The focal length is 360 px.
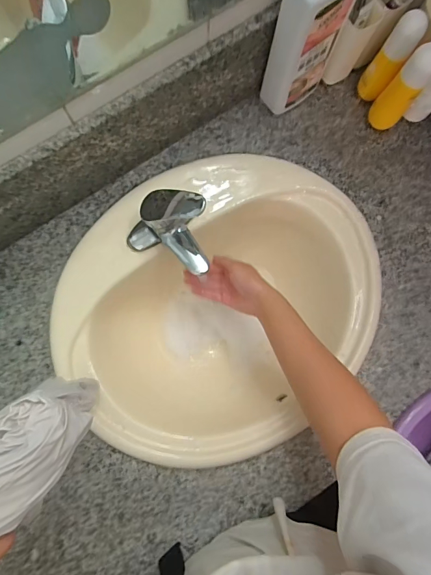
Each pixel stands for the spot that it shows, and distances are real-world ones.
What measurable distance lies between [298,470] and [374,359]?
211 mm

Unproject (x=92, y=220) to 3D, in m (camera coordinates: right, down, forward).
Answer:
(-0.201, -0.109, 0.593)

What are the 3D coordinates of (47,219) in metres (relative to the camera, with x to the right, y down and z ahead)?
(-0.266, -0.107, 0.575)

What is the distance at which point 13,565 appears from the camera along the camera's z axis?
0.52 metres

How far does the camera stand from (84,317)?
0.56 m

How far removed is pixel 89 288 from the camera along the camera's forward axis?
562 mm

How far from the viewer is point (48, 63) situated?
351 mm

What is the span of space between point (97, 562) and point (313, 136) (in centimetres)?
75.6

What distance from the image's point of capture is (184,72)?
46.9 centimetres

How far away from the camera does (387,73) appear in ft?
1.85

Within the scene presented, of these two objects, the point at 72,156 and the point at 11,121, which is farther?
the point at 72,156

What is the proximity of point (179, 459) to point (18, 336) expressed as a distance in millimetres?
316

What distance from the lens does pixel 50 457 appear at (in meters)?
0.28

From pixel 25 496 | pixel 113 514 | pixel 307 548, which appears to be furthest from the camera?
pixel 113 514

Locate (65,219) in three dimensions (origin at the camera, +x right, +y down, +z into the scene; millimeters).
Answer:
(-244, -109, 589)

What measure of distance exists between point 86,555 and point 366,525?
1.445ft

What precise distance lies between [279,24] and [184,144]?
0.705 feet

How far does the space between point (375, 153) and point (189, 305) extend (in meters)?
0.42

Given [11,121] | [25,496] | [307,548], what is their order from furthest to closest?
[307,548]
[11,121]
[25,496]

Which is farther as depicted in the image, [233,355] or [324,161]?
[233,355]

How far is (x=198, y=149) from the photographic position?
0.61m

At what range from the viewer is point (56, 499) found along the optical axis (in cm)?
53.2

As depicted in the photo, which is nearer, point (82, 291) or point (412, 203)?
point (82, 291)
